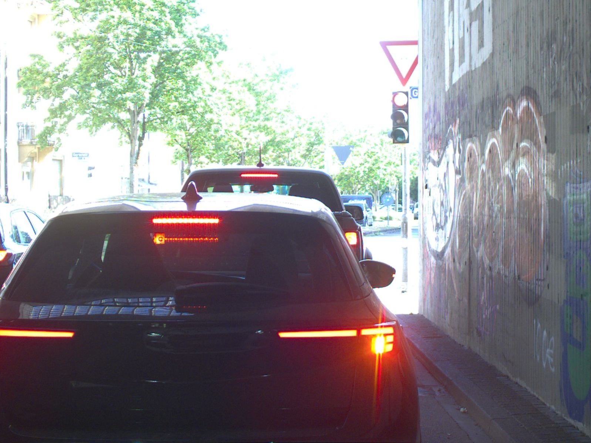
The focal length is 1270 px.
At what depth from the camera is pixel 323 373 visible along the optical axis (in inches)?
170

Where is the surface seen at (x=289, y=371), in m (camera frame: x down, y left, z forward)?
(0.50, 0.02, 4.26)

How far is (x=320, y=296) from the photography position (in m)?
4.54

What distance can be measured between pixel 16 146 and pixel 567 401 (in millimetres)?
54731

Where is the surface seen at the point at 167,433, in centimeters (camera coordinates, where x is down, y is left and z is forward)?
(72, 44, 432)

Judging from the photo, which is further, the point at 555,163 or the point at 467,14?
the point at 467,14

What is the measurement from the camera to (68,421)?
14.1ft

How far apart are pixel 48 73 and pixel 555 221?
50.3 metres

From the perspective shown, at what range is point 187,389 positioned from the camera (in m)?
4.27

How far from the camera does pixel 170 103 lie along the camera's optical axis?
60.2 meters

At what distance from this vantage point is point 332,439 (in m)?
4.26

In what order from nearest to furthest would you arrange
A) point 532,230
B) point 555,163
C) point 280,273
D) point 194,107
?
point 280,273 < point 555,163 < point 532,230 < point 194,107

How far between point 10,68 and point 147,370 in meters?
57.8

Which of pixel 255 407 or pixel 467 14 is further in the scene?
pixel 467 14

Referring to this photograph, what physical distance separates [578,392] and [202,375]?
432cm

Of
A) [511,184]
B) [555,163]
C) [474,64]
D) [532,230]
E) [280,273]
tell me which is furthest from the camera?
[474,64]

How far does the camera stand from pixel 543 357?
29.7 feet

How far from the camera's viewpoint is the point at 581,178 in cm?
783

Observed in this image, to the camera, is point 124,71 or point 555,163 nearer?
point 555,163

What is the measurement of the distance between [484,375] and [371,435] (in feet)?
20.8

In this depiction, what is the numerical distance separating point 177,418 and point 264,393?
0.31 metres

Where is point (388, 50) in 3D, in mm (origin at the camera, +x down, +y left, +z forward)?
(-2600, -1421, 19319)

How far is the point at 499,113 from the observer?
426 inches
